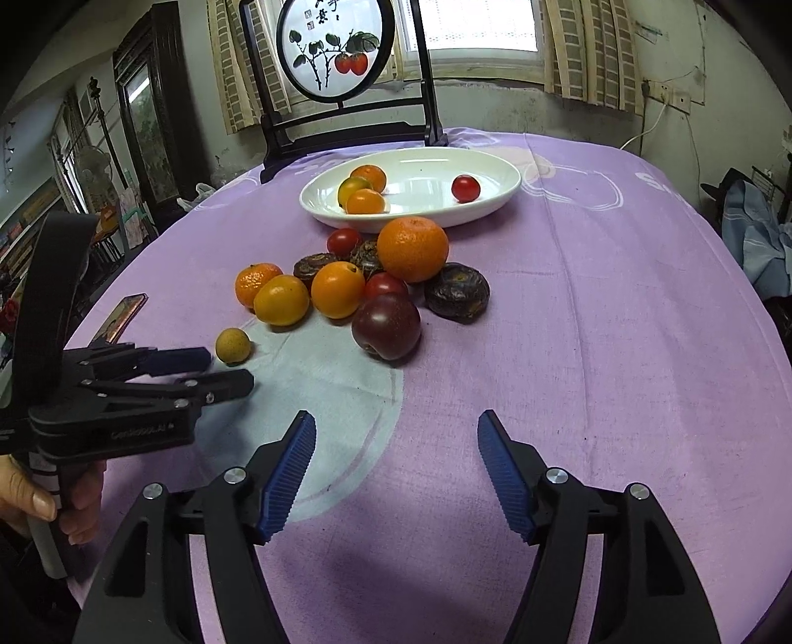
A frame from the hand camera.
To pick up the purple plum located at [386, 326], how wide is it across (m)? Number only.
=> 0.040
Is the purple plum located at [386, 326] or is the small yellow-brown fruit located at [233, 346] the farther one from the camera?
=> small yellow-brown fruit
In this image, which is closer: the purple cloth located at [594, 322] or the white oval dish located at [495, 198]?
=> purple cloth
